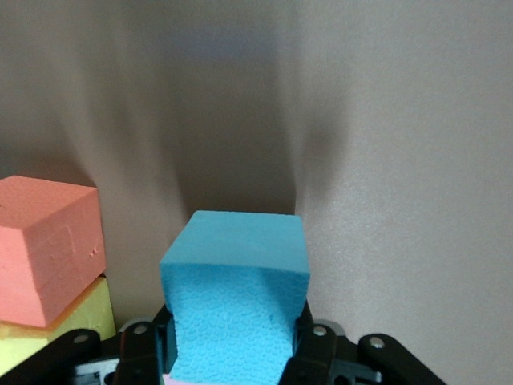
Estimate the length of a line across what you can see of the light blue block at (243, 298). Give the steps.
Real size: about 5.5 cm
Opposite edges: (165, 296), (303, 300)
Size in pixels = sqrt((303 - 165)^2 + (300 - 296)^2) = 138 px
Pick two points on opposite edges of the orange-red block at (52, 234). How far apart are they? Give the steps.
Real size: about 8.3 cm
Opposite edges: (52, 182), (52, 320)
Size in pixels = 320 - 182 = 138 px
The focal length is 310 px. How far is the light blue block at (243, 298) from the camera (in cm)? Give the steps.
Distance = focal length * real size / size in pixels = 310 * 5.5 / 138 = 12.4 cm
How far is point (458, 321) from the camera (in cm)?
20.0
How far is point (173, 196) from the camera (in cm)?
19.4
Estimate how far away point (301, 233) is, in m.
0.149
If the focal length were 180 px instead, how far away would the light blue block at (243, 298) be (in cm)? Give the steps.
Distance = focal length * real size / size in pixels = 180 * 5.5 / 138 = 7.2 cm
